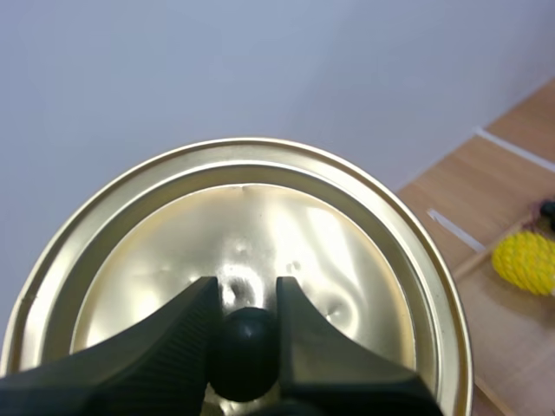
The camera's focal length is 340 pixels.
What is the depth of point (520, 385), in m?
0.320
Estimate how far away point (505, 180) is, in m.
0.468
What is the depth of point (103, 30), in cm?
20.8
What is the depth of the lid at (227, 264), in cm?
13.7
